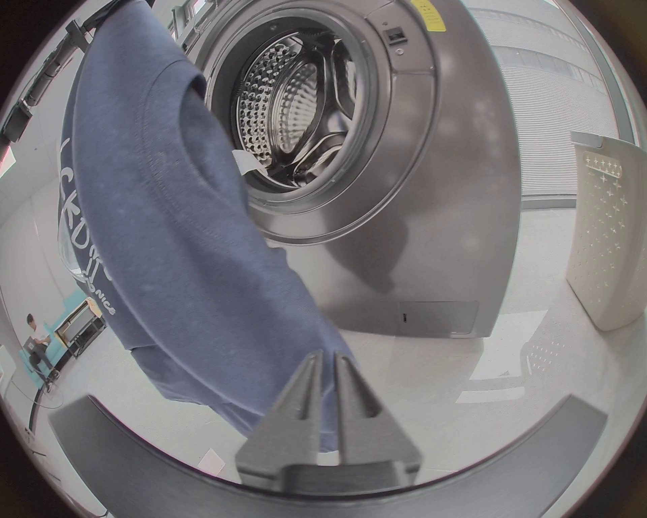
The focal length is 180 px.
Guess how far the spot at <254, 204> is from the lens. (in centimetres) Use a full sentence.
The spot at <254, 204> sits 30.4 cm from the camera.
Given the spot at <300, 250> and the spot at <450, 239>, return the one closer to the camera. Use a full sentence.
Depth-wise, of the spot at <300, 250> and the spot at <450, 239>, the nearer is the spot at <450, 239>.
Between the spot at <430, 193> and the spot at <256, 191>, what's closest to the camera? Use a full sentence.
From the camera's viewpoint, the closer of the spot at <430, 193> and the spot at <256, 191> is the spot at <430, 193>.
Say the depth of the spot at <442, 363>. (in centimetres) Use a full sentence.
The estimated depth of the spot at <442, 363> from the camera is 24.2 cm.
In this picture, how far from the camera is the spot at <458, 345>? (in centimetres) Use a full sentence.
Measured from the camera, the spot at <458, 345> is 25.4 cm away.
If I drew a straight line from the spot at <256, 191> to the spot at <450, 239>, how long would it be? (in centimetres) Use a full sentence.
Measured point to point, the spot at <256, 191> and the spot at <450, 239> are 31.3 cm apart.
